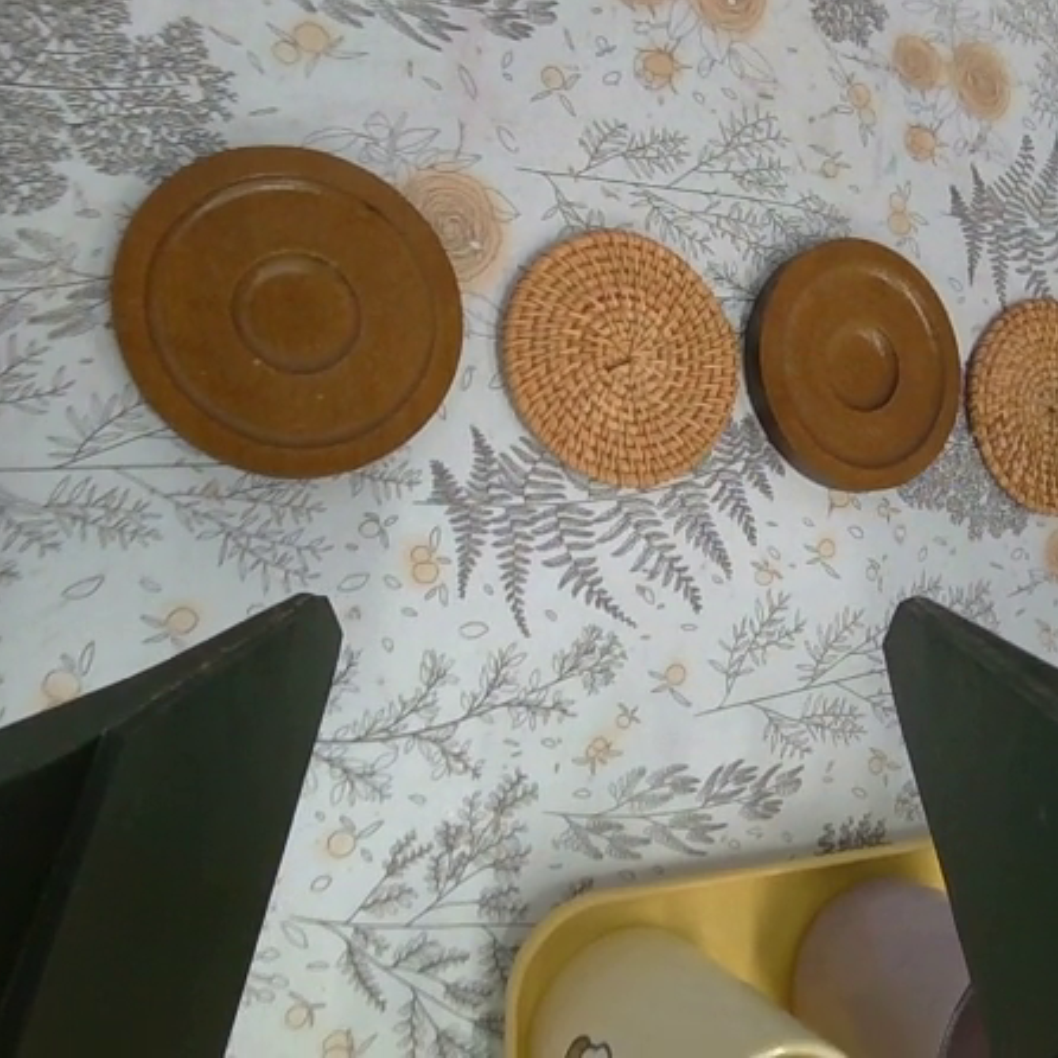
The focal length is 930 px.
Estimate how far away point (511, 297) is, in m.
0.336
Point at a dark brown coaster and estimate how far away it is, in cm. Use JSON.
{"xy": [285, 300], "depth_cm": 30.1}
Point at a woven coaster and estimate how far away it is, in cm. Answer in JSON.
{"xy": [617, 345], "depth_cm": 35.1}
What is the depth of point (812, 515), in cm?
39.2
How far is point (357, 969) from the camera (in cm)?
30.2
